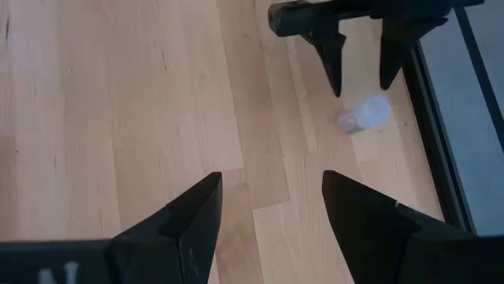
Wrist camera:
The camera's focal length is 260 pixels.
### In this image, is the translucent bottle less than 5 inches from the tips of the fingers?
no

